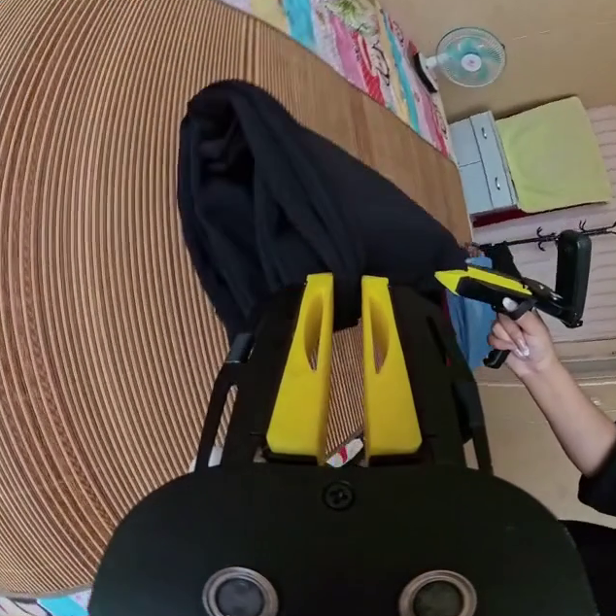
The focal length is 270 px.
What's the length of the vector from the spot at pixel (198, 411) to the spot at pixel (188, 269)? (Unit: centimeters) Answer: 14 centimetres
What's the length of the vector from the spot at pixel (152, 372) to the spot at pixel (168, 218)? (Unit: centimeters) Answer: 14 centimetres
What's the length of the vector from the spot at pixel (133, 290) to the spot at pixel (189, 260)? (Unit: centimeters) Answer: 6 centimetres
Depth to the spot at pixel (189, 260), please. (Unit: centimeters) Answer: 26 centimetres
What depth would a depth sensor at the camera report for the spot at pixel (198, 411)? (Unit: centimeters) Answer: 25 centimetres
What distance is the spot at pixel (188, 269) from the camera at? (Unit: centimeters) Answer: 25 centimetres
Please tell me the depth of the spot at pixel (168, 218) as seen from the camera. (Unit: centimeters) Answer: 24 centimetres
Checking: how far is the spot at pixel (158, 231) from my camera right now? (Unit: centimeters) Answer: 23 centimetres
